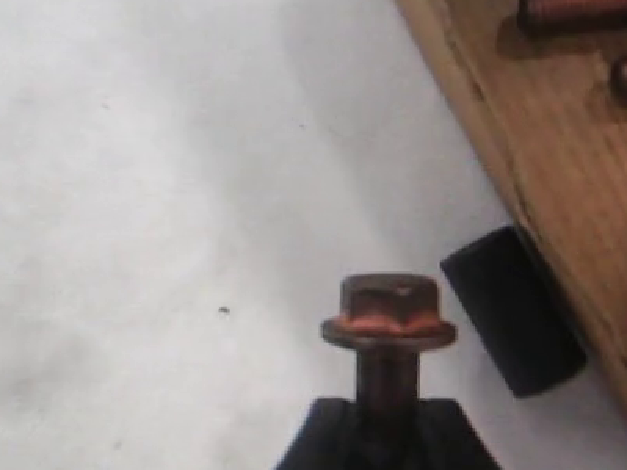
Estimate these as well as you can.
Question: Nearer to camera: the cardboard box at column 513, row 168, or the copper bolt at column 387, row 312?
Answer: copper bolt

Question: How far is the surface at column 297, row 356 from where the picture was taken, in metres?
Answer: 0.166

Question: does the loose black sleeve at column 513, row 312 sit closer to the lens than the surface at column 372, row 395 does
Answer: no

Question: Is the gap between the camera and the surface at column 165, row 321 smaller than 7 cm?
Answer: no

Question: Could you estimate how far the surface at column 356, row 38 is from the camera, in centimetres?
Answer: 16.8

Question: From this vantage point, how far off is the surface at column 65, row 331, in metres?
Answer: 0.167

